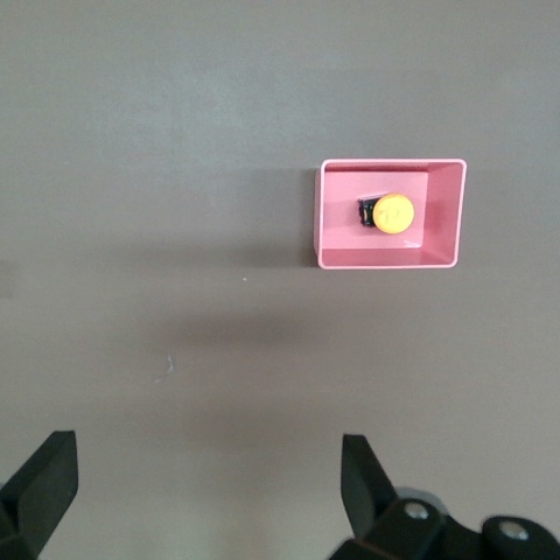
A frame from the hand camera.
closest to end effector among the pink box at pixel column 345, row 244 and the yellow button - the yellow button
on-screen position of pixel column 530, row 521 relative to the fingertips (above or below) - below
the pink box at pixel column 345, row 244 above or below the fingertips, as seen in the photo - above
